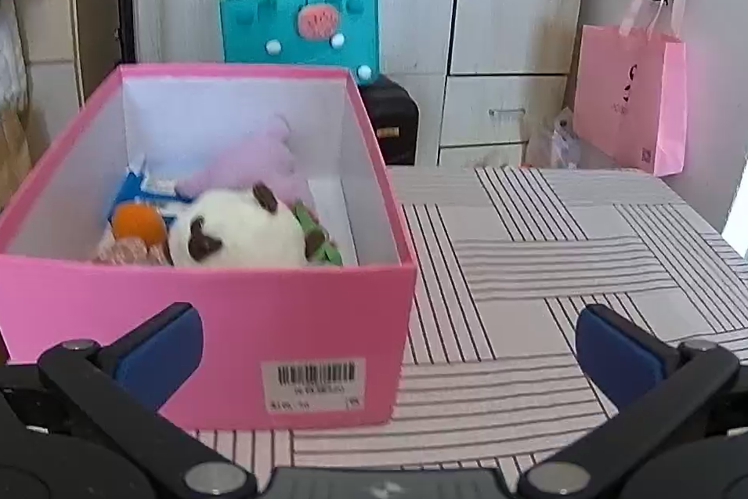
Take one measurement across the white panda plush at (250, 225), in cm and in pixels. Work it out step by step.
Actual size ≈ 6.8 cm
Endpoints: (171, 225), (301, 225)
Apparent size = 301 - 171 = 130 px
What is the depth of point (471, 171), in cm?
57.1
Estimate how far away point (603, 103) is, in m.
1.14
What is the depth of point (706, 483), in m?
0.05
